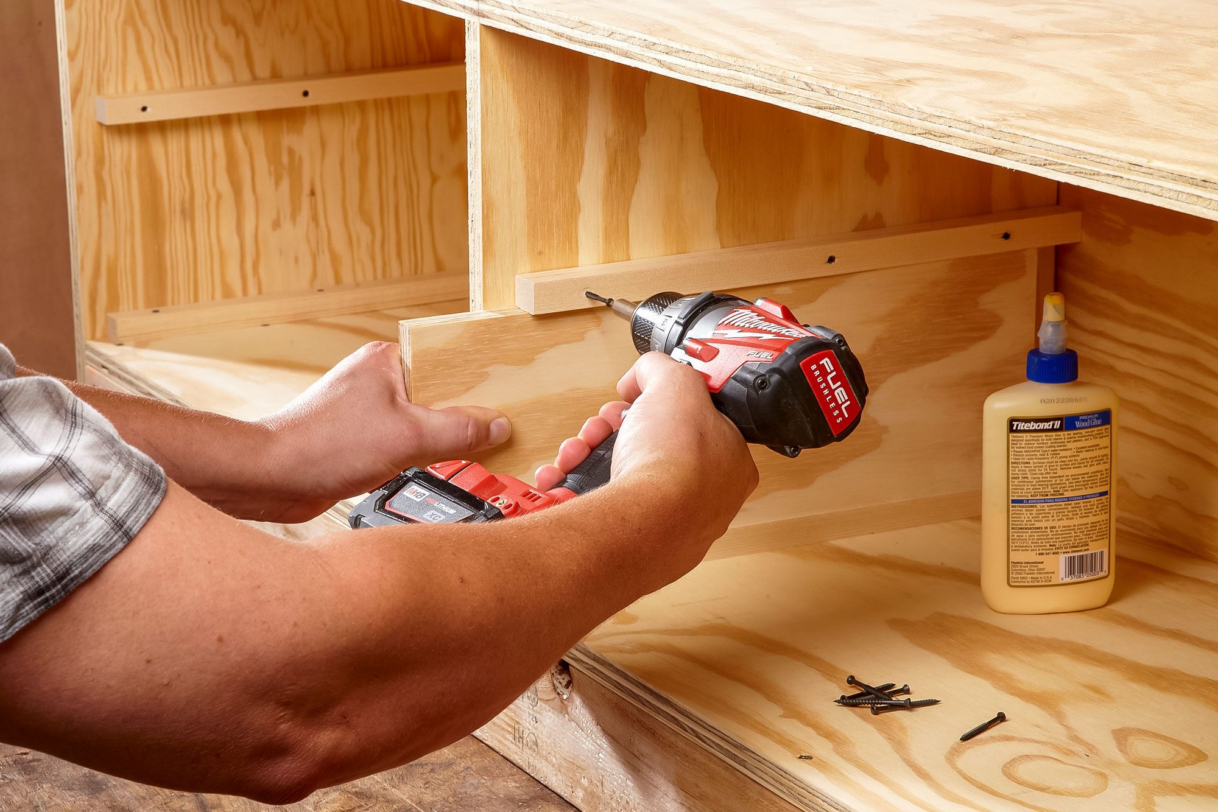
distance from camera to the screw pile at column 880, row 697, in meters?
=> It's about 1.298 meters away.
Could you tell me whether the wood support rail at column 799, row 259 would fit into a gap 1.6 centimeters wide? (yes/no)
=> no
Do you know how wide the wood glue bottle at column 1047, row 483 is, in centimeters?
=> Looks like 8.7 centimeters.
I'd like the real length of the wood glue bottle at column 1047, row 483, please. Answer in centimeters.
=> Approximately 21.1 centimeters.
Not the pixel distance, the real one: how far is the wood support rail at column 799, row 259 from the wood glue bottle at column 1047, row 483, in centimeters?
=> I get 22.8 centimeters.
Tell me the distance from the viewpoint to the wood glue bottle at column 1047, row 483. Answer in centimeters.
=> Depth: 138.8 centimeters.
